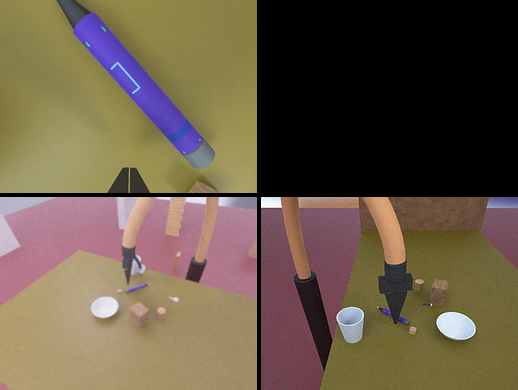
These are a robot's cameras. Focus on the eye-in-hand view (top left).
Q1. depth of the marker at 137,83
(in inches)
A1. Around 3.6in.

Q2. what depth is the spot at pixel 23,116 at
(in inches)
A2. 4.4in or so.

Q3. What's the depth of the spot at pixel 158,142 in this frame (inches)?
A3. About 4.5in from the camera.

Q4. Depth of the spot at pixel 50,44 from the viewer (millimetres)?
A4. Its depth is about 104mm.

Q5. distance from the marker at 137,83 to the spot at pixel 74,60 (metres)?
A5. approx 0.043m

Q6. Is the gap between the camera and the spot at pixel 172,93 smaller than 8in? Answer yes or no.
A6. Yes.

